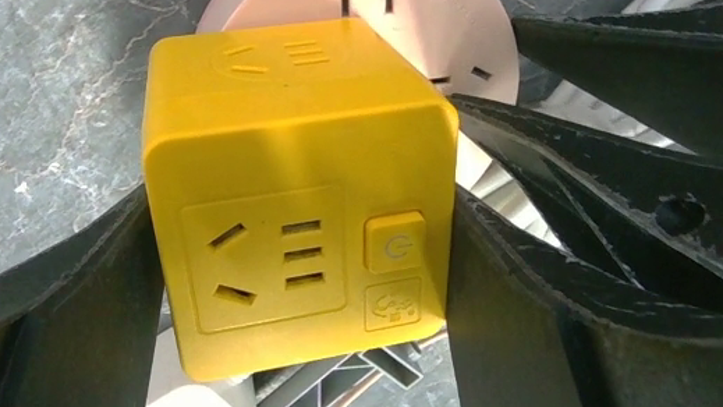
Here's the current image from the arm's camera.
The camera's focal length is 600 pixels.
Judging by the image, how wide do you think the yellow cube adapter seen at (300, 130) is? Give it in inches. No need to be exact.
about 2 in

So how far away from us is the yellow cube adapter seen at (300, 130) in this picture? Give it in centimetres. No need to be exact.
about 11 cm

